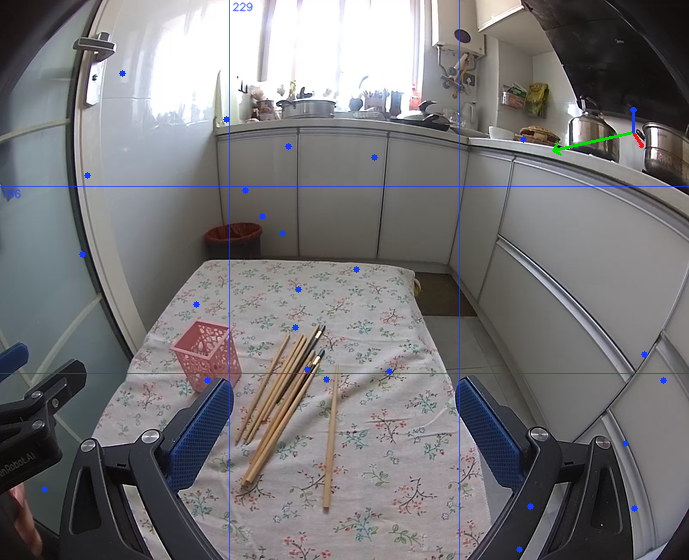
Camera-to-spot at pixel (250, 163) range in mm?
1053

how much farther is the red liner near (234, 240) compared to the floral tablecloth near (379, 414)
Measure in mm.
590

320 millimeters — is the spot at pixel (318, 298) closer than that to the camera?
No.

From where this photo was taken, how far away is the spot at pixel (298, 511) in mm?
240

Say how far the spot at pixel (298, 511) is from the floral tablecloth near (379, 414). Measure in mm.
186

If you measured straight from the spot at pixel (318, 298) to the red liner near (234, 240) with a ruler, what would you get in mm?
561

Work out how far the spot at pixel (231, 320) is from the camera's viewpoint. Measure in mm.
534

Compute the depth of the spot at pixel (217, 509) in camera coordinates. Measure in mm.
222

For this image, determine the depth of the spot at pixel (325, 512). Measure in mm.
241

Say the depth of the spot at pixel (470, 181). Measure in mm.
1066

